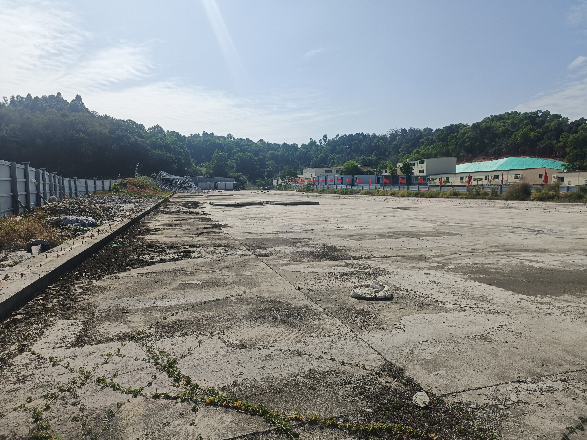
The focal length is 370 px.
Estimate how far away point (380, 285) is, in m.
5.168
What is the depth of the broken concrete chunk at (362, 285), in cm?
528.9
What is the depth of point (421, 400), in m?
2.607
